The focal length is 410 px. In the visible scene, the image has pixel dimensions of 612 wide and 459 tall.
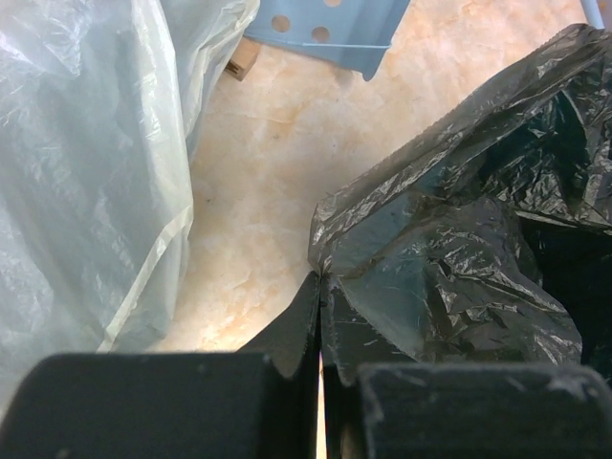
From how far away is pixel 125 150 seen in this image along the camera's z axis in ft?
0.835

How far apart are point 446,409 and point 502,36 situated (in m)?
0.649

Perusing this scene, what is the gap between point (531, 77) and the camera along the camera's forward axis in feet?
0.606

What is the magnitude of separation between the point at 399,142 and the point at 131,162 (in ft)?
1.070

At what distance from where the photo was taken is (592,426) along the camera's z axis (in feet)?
0.097

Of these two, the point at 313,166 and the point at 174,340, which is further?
the point at 313,166

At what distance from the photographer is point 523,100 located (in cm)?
18.4

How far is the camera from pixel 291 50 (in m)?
0.467

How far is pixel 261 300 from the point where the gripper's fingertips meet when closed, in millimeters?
290

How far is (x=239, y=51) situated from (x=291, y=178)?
0.139 meters

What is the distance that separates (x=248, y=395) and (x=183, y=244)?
276mm

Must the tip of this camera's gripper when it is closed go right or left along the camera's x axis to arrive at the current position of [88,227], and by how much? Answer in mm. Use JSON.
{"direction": "left", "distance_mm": 134}

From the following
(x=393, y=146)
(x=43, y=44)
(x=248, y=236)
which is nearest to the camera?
(x=43, y=44)

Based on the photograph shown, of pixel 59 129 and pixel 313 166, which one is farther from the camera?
pixel 313 166

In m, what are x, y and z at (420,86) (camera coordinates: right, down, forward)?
(0.143, -0.179, 0.510)

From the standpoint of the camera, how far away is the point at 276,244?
0.440 metres

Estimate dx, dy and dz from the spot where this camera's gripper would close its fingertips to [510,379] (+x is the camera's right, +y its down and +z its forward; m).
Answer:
(0.010, -0.007, -0.117)

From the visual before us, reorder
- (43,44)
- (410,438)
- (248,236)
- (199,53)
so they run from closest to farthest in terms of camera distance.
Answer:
(410,438) < (43,44) < (199,53) < (248,236)

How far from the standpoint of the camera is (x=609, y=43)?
7.00 inches

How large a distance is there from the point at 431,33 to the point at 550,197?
1.237 feet

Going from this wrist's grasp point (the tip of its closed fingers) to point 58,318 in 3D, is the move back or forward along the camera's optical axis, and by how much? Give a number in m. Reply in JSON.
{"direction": "forward", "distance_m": 0.085}

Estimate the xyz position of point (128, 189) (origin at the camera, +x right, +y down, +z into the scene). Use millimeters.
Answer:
(-111, -25, 263)

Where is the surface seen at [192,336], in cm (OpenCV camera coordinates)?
(-11.0, 10.4, 40.7)

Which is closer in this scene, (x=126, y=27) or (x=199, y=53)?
(x=126, y=27)

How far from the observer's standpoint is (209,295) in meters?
0.416

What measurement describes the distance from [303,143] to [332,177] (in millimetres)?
49

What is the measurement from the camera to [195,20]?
0.901 ft
